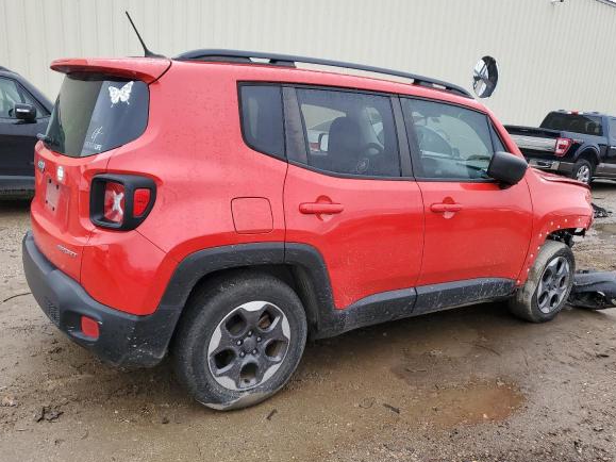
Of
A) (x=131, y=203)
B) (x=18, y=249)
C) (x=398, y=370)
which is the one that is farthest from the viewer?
(x=18, y=249)

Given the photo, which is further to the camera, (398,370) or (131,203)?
(398,370)

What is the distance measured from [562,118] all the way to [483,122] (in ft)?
34.9

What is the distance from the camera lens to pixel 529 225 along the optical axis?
12.2 ft

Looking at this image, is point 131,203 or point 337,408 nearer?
point 131,203

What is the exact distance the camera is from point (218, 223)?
237 cm

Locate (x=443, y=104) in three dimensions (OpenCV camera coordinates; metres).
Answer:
(0.87, -0.81, 3.40)

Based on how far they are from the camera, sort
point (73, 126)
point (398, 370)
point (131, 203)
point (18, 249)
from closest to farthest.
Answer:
point (131, 203) < point (73, 126) < point (398, 370) < point (18, 249)

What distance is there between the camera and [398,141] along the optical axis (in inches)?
122

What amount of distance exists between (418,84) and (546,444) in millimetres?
2206

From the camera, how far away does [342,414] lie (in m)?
2.78

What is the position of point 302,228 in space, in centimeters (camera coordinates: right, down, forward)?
(-3, -1, 261)

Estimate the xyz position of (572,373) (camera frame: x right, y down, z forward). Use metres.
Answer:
(1.73, 0.93, 3.44)

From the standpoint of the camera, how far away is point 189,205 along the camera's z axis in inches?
91.1

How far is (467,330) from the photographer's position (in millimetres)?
4008

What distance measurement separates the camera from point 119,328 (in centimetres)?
229

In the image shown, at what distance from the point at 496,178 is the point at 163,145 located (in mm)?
2157

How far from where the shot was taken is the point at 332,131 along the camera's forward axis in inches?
114

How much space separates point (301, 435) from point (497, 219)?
1.90 m

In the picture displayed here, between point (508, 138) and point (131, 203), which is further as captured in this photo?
point (508, 138)

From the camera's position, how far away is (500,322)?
4228 millimetres

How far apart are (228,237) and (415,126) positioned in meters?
1.43

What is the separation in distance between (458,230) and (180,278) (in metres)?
1.78
